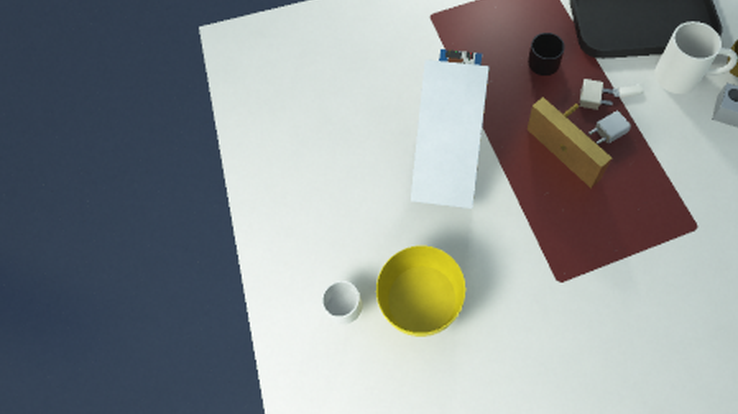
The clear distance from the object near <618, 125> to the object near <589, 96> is 1.5 centimetres.
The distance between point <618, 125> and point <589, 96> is 6.6 centimetres.
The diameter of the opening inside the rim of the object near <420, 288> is 11.2 centimetres.
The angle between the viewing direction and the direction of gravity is 23 degrees.
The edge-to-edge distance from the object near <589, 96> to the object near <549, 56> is 4.7 centimetres.
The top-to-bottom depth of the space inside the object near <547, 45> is 4.1 centimetres.
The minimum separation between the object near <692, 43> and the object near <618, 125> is 9.8 centimetres.
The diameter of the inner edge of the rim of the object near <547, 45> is 4.8 centimetres.
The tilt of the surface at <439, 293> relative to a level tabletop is 0 degrees.
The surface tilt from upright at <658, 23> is 90 degrees.
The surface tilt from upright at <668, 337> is 90 degrees.
